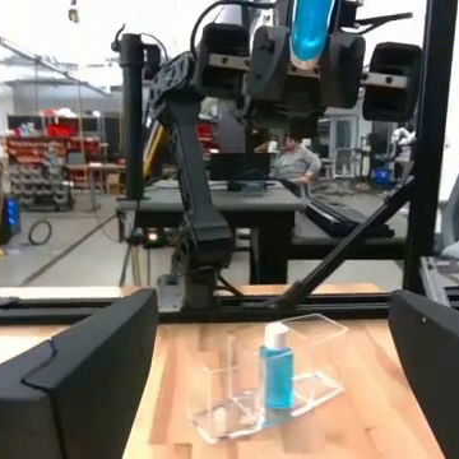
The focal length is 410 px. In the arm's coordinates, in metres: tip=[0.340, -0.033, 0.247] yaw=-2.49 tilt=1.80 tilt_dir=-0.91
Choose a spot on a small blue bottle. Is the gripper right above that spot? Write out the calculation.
Small blue bottle: pixel (277, 355)
Where the gripper would land: below the image
Offset right in the image ≈ 0.034 m
Offset up in the image ≈ 0.306 m
Image right, in the arm's axes = (cos(yaw), sin(yaw)) = (cos(-2.49), sin(-2.49)) = (-0.795, -0.606)
Image up, in the arm's axes = (-sin(yaw), cos(yaw)) = (0.606, -0.795)
Move = offset right × image right + offset up × image up = 0.034 × (-0.795, -0.606) + 0.306 × (0.606, -0.795) = (0.158, -0.264) m
New position = tip + move = (0.340, -0.033) + (0.158, -0.264) = (0.498, -0.297) m
Distance to move = √(0.158² + (-0.264)²) = 0.308 m
Lined up (within 0.02 m)? 0.308 ≥ 0.02, so no
